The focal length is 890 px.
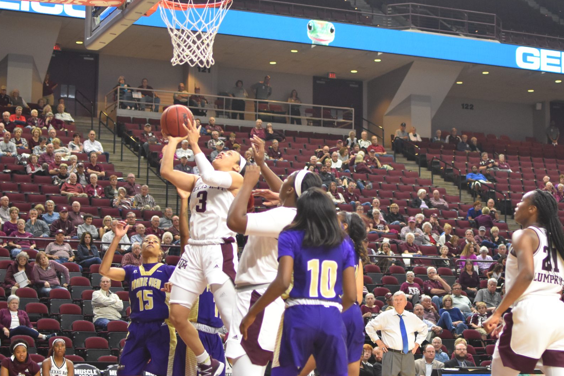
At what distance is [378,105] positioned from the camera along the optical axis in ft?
92.9

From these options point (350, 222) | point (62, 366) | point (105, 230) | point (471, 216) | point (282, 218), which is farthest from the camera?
point (471, 216)

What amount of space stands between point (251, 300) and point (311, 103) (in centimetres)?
2342

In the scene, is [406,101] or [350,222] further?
[406,101]

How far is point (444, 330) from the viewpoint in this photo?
14.1m

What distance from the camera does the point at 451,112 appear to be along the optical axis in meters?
30.6

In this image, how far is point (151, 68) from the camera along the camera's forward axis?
27.0m

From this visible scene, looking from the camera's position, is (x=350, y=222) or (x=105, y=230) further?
(x=105, y=230)

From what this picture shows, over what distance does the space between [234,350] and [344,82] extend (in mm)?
24036

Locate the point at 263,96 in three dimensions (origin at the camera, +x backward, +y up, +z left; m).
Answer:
(-26.70, 2.73, 0.55)

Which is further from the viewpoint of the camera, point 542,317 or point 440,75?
point 440,75

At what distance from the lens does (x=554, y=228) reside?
578cm

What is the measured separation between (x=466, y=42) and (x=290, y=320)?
22.0 m

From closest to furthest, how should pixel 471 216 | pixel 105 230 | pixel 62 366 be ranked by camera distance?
pixel 62 366 < pixel 105 230 < pixel 471 216

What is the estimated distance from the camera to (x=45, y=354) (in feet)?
39.8

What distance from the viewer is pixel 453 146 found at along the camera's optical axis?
2641 cm

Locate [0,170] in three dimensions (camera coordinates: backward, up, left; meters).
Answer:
(-17.27, 0.33, 5.32)

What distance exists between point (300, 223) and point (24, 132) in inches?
611

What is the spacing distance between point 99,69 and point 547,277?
2243 centimetres

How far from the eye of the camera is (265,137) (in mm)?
22410

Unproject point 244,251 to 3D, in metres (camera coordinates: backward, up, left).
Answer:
(-5.64, -0.40, 0.23)

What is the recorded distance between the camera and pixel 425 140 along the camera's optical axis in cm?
2615

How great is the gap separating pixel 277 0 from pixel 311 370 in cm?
2270
